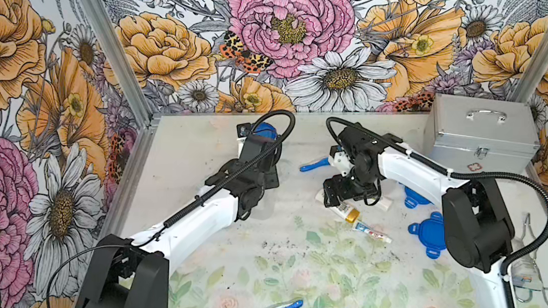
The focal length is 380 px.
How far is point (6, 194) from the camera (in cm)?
70.7
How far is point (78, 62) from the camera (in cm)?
93.0
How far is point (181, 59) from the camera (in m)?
1.117
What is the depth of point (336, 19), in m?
1.018
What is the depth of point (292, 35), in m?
1.055
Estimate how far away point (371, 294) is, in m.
0.876
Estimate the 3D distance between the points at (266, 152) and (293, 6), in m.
0.469
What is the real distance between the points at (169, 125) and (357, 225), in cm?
67.5
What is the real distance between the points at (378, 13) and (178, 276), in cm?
82.4
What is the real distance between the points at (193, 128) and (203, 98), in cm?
10.3
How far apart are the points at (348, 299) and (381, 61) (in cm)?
65.5
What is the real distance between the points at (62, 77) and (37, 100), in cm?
9.8
